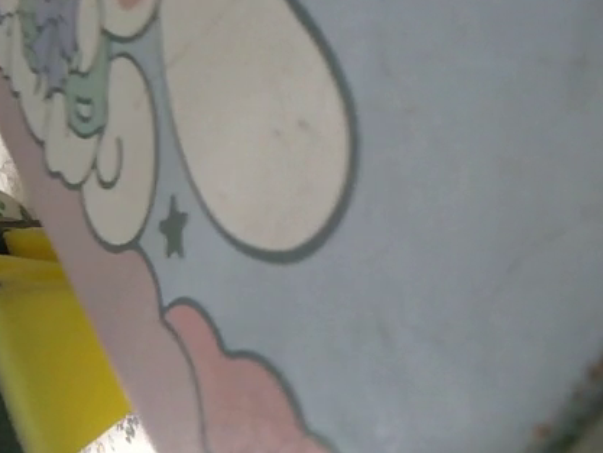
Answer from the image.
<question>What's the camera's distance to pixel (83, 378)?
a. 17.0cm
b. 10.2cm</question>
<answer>b</answer>
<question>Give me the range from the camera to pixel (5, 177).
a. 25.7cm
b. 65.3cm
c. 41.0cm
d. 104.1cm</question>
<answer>c</answer>
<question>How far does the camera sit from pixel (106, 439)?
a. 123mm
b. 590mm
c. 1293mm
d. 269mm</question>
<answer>d</answer>
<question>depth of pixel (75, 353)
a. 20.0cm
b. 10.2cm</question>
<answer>b</answer>
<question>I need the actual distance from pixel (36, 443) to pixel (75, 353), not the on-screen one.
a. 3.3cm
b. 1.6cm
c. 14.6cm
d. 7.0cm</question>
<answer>b</answer>
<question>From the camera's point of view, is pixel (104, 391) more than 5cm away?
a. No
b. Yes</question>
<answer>b</answer>
